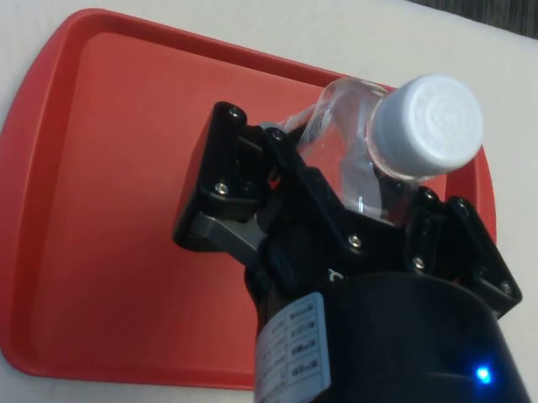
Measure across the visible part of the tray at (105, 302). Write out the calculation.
Physical size ≈ 26.3 cm
Edge pixels: (94, 379), (189, 33)
Size in pixels = sqrt((189 - 94)^2 + (379 - 33)^2) = 359 px
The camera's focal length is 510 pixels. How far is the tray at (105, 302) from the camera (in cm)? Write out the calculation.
Depth = focal length * physical size / size in pixels = 510 * 26.3 / 359 = 37.4 cm
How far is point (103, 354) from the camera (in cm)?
36.3
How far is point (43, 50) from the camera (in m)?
0.35
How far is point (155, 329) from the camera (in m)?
0.38
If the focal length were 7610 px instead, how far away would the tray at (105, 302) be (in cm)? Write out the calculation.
Depth = focal length * physical size / size in pixels = 7610 * 26.3 / 359 = 557.5 cm
